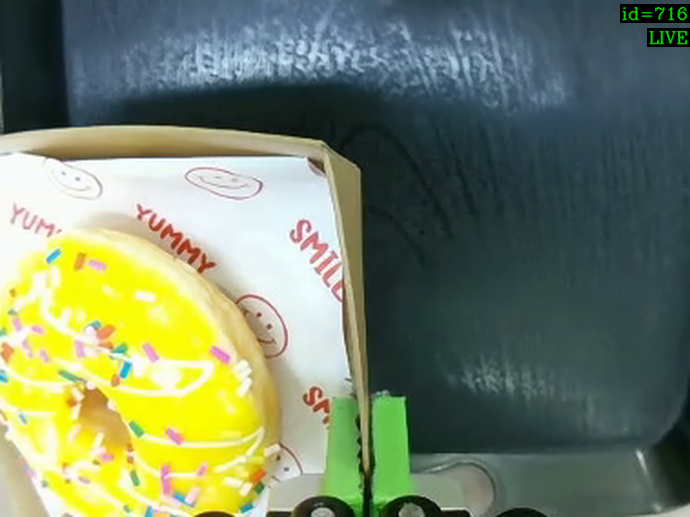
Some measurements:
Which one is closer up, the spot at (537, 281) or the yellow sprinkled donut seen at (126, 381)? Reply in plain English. Of the two, the spot at (537, 281) and the yellow sprinkled donut seen at (126, 381), the one nearest the camera is the yellow sprinkled donut seen at (126, 381).
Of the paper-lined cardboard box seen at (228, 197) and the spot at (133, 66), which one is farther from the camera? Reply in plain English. Out of the spot at (133, 66) and the paper-lined cardboard box seen at (228, 197), the one further from the camera is the spot at (133, 66).
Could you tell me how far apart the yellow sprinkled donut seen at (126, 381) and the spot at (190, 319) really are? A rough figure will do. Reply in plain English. distance from the yellow sprinkled donut seen at (126, 381) to the spot at (190, 319) is roughly 1in
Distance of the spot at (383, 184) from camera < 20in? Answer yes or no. Yes
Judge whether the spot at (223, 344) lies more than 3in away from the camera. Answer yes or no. Yes
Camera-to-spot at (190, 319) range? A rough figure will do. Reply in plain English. The depth of the spot at (190, 319) is 6in.
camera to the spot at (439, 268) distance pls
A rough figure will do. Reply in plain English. Measured from the camera, the spot at (439, 268) is 10in away.
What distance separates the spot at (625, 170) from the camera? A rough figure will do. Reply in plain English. Seen from the camera, the spot at (625, 170) lies at a depth of 9in.
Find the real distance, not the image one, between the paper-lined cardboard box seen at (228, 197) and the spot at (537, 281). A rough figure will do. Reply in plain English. The distance separating the paper-lined cardboard box seen at (228, 197) and the spot at (537, 281) is roughly 6in.
